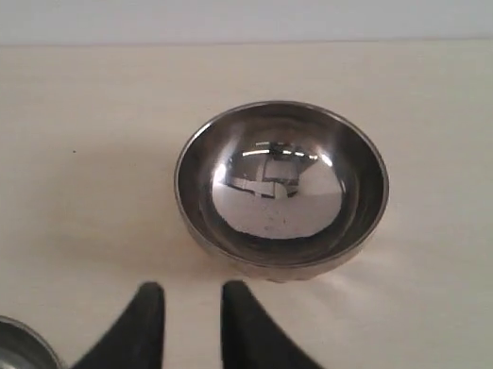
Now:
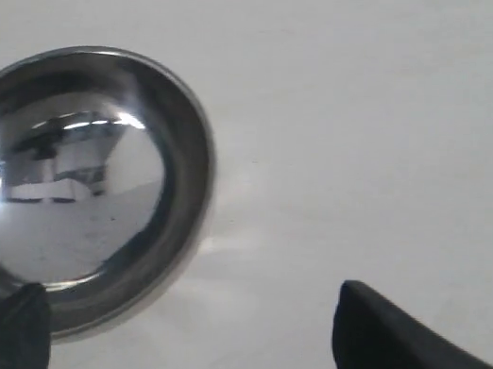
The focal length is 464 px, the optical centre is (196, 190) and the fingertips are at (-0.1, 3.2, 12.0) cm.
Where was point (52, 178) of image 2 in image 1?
[262, 179]
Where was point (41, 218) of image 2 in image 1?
[249, 202]
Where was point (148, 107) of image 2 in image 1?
[339, 152]
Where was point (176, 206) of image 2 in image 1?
[346, 224]
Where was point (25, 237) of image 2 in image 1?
[237, 211]
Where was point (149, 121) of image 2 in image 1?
[338, 163]
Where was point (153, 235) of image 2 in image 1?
[325, 236]
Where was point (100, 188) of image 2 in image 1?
[294, 191]
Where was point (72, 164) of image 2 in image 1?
[277, 174]
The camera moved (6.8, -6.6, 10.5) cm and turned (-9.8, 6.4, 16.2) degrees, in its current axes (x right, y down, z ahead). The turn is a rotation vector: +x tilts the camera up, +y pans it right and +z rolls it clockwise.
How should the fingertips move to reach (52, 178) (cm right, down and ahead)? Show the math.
Same point in image 1: (262, 179)
Lens distortion: small
Without the rotation = (262, 179) rotated by (9.8, -6.4, -16.2) degrees = (194, 89)
Parallax in x = 194 − 52 = 142 px
Pixels from centre = 194 − 196 = -2 px
Depth = (focal length × move right − pixels from centre × move ahead) ÷ parallax = (464 × 6.8 − (-2) × 10.5) ÷ 142 = (3155.2 − (-21)) ÷ 142 = 3176.2 ÷ 142 = 22.4 cm
Right of the camera = (x − centre x) × depth ÷ focal length = (52 − 196) × 22.4 ÷ 464 = -7.0 cm
Down from the camera = (y − centre y) × depth ÷ focal length = (178 − 190) × 22.4 ÷ 464 = -0.6 cm
Offset = (right, down, depth) − fingertips = (-7.0, -0.6, 22.4) − (-0.1, 3.2, 12.0) = (-6.9, -3.8, 10.4) cm
Would the fingertips close on that exact spot? no
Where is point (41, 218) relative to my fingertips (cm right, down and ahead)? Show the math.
Same point in image 1: (249, 202)
Lens distortion: small
Without the rotation = (249, 202) rotated by (9.8, -6.4, -16.2) degrees = (188, 115)
Parallax in x = 188 − 41 = 147 px
Pixels from centre = 188 − 196 = -8 px
Depth = (focal length × move right − pixels from centre × move ahead) ÷ parallax = (464 × 6.8 − (-8) × 10.5) ÷ 147 = (3155.2 − (-84)) ÷ 147 = 3239.2 ÷ 147 = 22.0 cm
Right of the camera = (x − centre x) × depth ÷ focal length = (41 − 196) × 22.0 ÷ 464 = -7.3 cm
Down from the camera = (y − centre y) × depth ÷ focal length = (218 − 190) × 22.0 ÷ 464 = 1.3 cm
Offset = (right, down, depth) − fingertips = (-7.3, 1.3, 22.0) − (-0.1, 3.2, 12.0) = (-7.2, -1.9, 10.0) cm
Would the fingertips close on that exact spot? no
